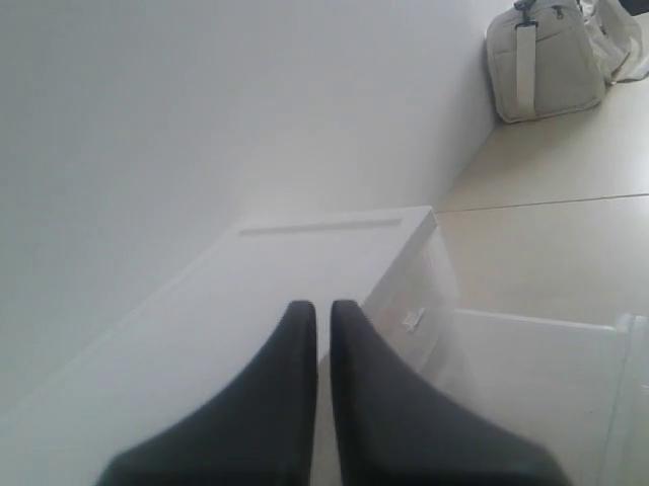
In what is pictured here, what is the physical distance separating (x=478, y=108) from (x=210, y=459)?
1200 mm

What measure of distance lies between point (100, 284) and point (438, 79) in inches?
30.44

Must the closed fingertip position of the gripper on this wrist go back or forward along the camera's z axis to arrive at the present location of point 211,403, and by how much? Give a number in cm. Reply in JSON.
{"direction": "back", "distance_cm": 5.0}

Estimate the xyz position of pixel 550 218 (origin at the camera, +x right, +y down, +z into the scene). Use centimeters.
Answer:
(35.7, -0.4, 78.9)

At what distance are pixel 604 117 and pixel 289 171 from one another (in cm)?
75.9

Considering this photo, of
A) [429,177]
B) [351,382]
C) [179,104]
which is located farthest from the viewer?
[429,177]

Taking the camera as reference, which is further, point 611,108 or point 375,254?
point 611,108

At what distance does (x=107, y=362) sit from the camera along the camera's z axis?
413 millimetres

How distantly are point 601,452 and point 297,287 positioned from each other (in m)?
0.296

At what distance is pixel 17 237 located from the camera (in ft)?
1.317

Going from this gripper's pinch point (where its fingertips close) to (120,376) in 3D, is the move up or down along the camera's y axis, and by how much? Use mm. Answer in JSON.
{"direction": "down", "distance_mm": 88}

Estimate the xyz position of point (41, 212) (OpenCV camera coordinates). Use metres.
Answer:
(-0.231, -0.007, 0.414)

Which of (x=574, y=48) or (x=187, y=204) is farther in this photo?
(x=574, y=48)

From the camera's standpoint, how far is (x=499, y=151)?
1106mm

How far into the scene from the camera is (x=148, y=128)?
0.492 m

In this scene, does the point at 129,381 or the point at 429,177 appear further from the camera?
the point at 429,177

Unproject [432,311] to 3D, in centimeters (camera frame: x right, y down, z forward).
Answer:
(9.5, 7.8, 43.0)

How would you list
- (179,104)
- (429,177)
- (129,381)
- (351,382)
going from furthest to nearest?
(429,177) > (179,104) > (129,381) > (351,382)

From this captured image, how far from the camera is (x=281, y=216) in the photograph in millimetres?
638

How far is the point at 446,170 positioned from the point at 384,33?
0.315m

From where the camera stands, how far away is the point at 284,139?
2.112ft

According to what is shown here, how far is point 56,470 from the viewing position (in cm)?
31.6

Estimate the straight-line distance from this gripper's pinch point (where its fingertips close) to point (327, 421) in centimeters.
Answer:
22.7

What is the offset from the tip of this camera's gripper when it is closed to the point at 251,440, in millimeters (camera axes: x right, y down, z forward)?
(-10, -6, -61)

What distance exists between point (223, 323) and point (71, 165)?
193 millimetres

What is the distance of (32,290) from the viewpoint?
1.347 ft

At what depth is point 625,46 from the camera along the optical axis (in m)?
1.322
